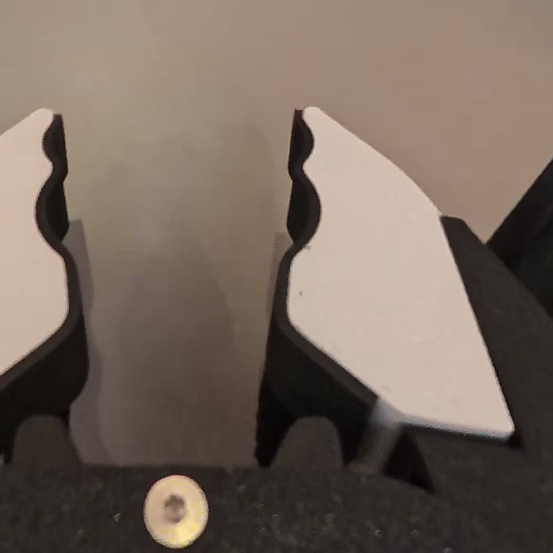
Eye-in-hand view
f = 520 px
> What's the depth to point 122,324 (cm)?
Point 122,324 lies at roughly 16.4 cm from the camera.
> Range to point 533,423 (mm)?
Seen from the camera, point 533,423 lies at a depth of 72 mm.
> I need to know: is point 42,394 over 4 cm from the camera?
yes
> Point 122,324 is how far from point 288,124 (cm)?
The distance separating point 288,124 and point 122,324 is roughly 9.2 cm.
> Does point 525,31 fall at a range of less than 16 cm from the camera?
no
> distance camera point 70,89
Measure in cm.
From the viewpoint of this photo, point 70,89 is 16.9 cm away.
